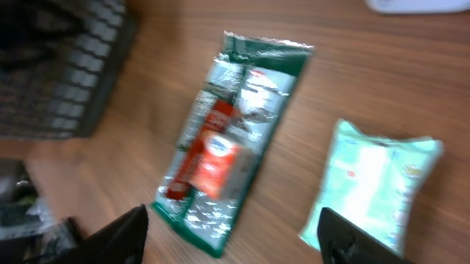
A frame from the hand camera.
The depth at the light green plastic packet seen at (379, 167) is 20.1 cm.
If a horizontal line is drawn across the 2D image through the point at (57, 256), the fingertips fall above it.
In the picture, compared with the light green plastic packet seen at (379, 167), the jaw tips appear lower.
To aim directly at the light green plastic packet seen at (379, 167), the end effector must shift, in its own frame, down.
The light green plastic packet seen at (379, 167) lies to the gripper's right.
